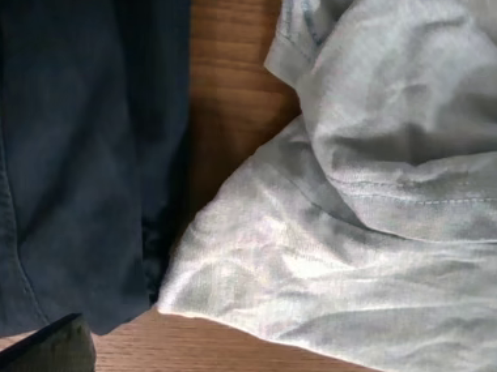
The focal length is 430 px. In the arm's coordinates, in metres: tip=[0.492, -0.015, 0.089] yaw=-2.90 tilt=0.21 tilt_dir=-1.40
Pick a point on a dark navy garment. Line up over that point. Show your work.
Dark navy garment: pixel (34, 34)
Where the gripper would land: (296, 232)
Gap right in the image: about -0.079 m
Gap up in the image: about 0.067 m
Image right, in the arm's axes = (cos(yaw), sin(yaw)) = (cos(-2.90), sin(-2.90)) = (-0.971, -0.239)
Image up, in the arm's axes = (-sin(yaw), cos(yaw)) = (0.239, -0.971)
Move = gap right * image right + gap up * image up = -0.079 * (-0.971, -0.239) + 0.067 * (0.239, -0.971) = (0.093, -0.046) m
New position = tip + move = (0.492, -0.015) + (0.093, -0.046) = (0.585, -0.061) m
Distance to move = sqrt(0.093^2 + (-0.046)^2) = 0.104 m
Lined up before moving (within 0.02 m)? 0.104 >= 0.02, so no
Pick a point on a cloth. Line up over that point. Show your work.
Cloth: pixel (485, 183)
Where the gripper would land: (296, 232)
Gap right in the image: about 0.072 m
Gap up in the image: about 0.017 m
Image right, in the arm's axes = (cos(yaw), sin(yaw)) = (cos(-2.90), sin(-2.90)) = (-0.971, -0.239)
Image up, in the arm's axes = (-sin(yaw), cos(yaw)) = (0.239, -0.971)
Move = gap right * image right + gap up * image up = 0.072 * (-0.971, -0.239) + 0.017 * (0.239, -0.971) = (-0.066, -0.034) m
New position = tip + move = (0.492, -0.015) + (-0.066, -0.034) = (0.426, -0.049) m
Distance to move = sqrt((-0.066)^2 + (-0.034)^2) = 0.074 m
Lined up before moving (within 0.02 m)? 0.074 >= 0.02, so no
